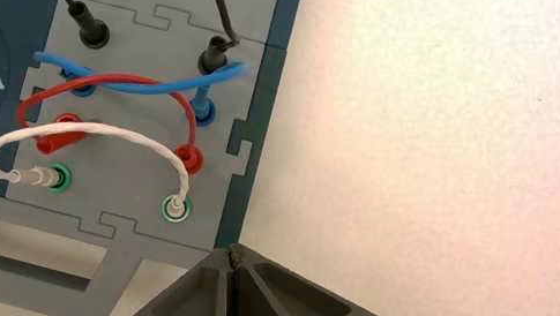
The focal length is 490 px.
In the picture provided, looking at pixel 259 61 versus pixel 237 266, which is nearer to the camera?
pixel 237 266

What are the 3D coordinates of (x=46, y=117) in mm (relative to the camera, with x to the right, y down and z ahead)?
(-108, -19, 214)

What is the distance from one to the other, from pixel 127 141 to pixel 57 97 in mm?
39

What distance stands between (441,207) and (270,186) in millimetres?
108

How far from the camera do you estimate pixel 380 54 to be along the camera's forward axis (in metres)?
0.328

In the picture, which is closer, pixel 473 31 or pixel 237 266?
pixel 237 266

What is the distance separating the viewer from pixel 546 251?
334mm

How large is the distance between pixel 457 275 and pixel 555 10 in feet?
0.589

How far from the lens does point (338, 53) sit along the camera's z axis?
32.5 centimetres

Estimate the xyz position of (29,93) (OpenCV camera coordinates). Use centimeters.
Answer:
(-11.5, -3.0, 21.2)

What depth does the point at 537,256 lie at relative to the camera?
333mm

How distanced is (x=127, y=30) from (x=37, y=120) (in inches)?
2.33

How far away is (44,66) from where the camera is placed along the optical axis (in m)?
0.214

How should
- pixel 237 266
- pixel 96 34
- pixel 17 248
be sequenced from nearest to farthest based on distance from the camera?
1. pixel 237 266
2. pixel 96 34
3. pixel 17 248

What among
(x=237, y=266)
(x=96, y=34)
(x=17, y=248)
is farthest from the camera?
(x=17, y=248)

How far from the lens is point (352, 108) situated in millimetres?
323

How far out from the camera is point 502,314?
0.328 m

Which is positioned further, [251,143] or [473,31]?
[473,31]

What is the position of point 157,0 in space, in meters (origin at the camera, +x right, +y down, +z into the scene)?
(-0.057, -0.073, 0.224)

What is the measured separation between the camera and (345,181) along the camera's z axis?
12.59 inches

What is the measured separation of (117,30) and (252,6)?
6.4 cm

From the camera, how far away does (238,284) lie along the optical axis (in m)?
0.119

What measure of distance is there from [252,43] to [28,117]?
0.109 meters
